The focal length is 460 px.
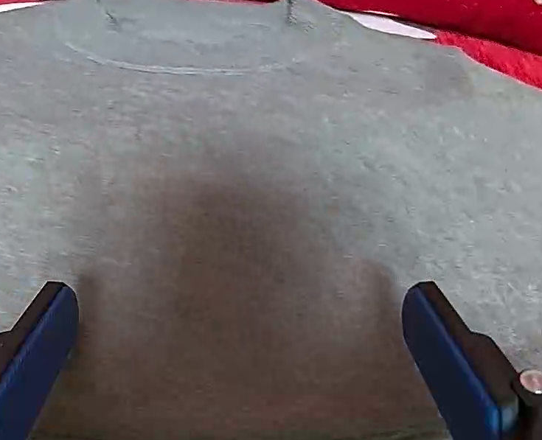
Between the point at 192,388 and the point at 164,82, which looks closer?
the point at 192,388

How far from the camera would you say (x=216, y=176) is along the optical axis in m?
0.171

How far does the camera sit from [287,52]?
0.227 metres

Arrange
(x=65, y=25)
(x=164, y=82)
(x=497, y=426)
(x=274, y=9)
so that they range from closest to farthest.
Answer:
(x=497, y=426) → (x=164, y=82) → (x=65, y=25) → (x=274, y=9)

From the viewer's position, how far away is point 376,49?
9.28 inches

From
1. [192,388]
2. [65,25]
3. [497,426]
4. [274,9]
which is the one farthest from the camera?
[274,9]

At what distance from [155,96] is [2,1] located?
19.1cm

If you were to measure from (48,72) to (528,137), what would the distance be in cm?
24.4

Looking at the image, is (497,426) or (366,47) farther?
(366,47)

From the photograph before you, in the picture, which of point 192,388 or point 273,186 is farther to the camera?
point 273,186

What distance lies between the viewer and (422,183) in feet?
0.583

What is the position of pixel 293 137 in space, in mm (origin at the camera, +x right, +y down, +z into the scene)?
(10, -34, 188)

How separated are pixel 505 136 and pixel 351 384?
13.9 cm

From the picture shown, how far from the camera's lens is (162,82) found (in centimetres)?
20.5

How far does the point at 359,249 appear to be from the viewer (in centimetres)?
15.7

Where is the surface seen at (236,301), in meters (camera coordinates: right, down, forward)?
(-0.011, 0.026, 0.141)

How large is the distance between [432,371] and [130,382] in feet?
0.268

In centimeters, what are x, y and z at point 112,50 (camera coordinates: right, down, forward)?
(-8.5, -9.0, 21.9)

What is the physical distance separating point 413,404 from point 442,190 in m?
0.089

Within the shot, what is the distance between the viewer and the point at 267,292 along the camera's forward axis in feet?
0.471

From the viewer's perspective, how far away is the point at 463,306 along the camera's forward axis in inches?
5.69

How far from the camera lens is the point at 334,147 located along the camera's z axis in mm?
185

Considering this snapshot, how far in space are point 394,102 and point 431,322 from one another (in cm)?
13.8
